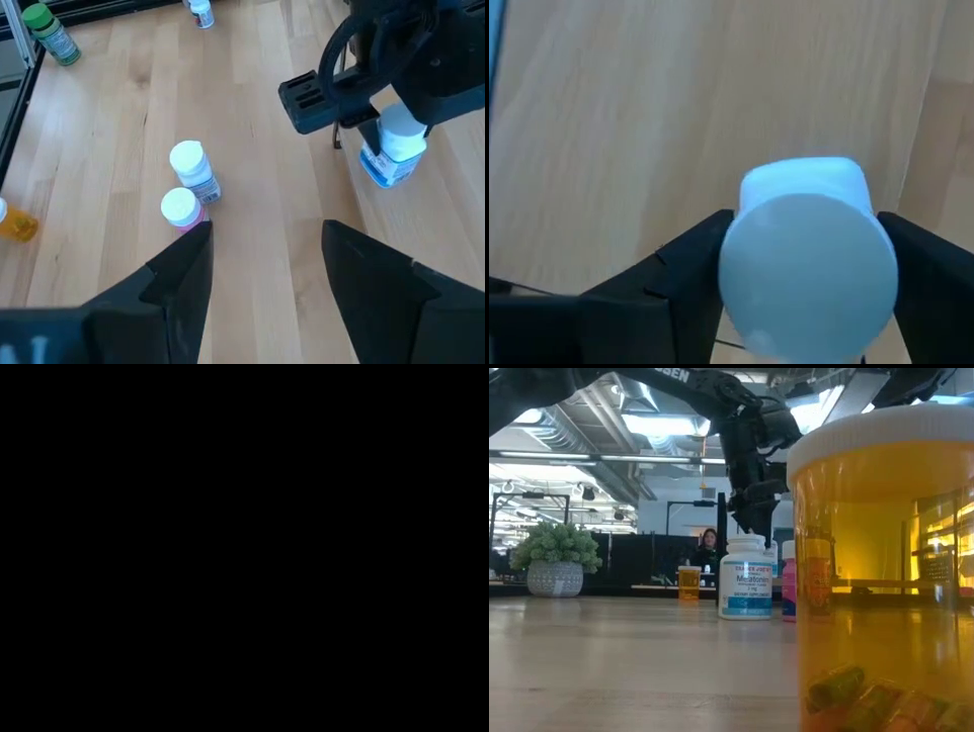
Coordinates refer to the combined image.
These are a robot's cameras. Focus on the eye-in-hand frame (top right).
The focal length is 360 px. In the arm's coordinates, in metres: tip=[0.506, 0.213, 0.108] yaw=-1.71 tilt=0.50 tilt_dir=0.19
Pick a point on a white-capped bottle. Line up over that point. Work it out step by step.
White-capped bottle: pixel (807, 254)
Going straight down, the gripper lands at: (807, 228)
Offset right in the image ≈ 0.003 m
Offset up in the image ≈ -0.004 m
Image right, in the arm's axes = (cos(yaw), sin(yaw)) = (cos(-1.71), sin(-1.71)) = (-0.139, -0.990)
Image up, in the arm's axes = (-sin(yaw), cos(yaw)) = (0.990, -0.139)
Move = offset right × image right + offset up × image up = 0.003 × (-0.139, -0.990) + (-0.004) × (0.990, -0.139) = (-0.004, -0.002) m
Goal = tip + move = (0.506, 0.213) + (-0.004, -0.002) = (0.502, 0.211) m
Length of the move = √((-0.004)² + (-0.002)²) = 0.004 m
Already lined up (within 0.02 m)? 0.004 < 0.02, so yes
